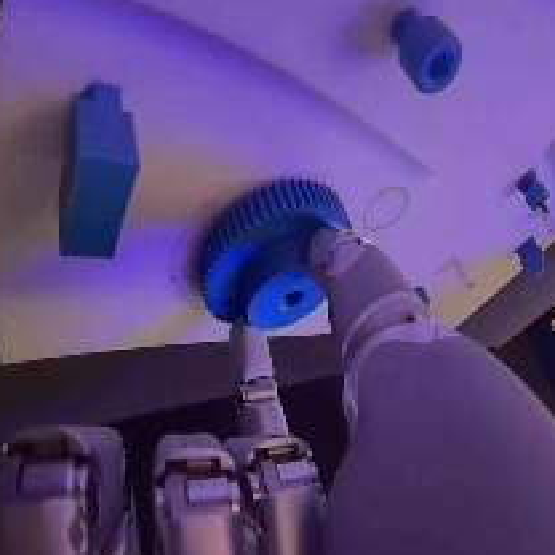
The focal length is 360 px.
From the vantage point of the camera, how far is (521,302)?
42.2 centimetres

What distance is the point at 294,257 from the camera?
0.124 meters

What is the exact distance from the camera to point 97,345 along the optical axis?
0.475 feet

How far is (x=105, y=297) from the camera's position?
12.8 centimetres

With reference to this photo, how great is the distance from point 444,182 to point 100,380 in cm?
17.8

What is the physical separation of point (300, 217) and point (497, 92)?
8.2 cm

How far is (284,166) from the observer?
120 millimetres

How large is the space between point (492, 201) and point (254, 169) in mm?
148

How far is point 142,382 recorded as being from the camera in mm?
185

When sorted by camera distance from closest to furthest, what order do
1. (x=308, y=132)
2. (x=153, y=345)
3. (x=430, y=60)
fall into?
(x=430, y=60) < (x=308, y=132) < (x=153, y=345)

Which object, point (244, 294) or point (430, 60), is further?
point (244, 294)

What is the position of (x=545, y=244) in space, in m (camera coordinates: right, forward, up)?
(0.248, 0.283, 0.040)

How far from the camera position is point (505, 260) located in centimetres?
27.2

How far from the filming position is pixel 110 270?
0.120 meters

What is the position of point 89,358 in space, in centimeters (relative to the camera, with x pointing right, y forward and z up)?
(-8.4, 14.9, -2.4)

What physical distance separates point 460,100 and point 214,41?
0.264 ft

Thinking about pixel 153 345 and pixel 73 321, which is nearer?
pixel 73 321

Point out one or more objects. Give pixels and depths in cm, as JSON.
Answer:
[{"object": "blue block", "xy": [100, 166], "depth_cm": 6.6}]
